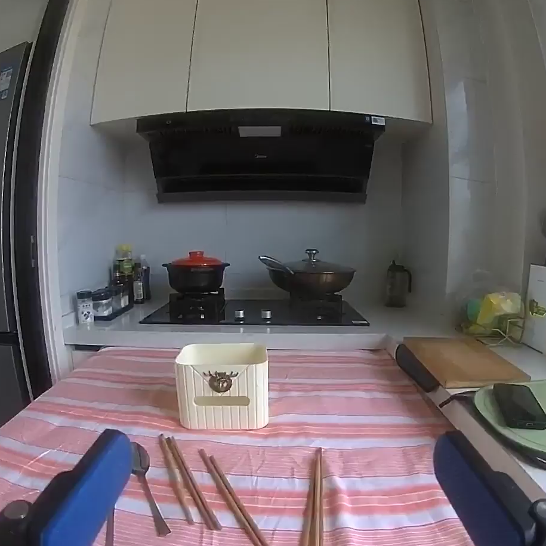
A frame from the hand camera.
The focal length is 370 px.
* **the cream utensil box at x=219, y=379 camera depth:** 610 millimetres
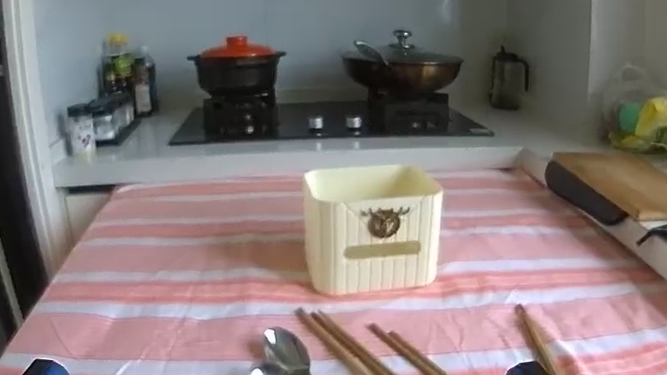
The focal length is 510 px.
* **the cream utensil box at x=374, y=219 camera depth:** 591 millimetres
